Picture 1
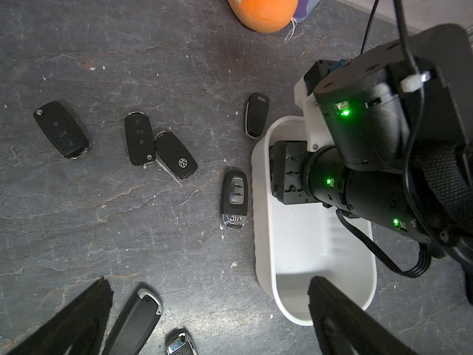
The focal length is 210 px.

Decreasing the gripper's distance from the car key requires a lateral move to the left.
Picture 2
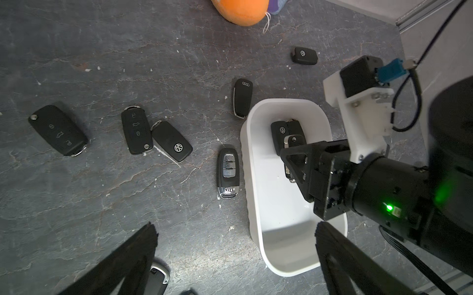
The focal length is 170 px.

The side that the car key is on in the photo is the left.
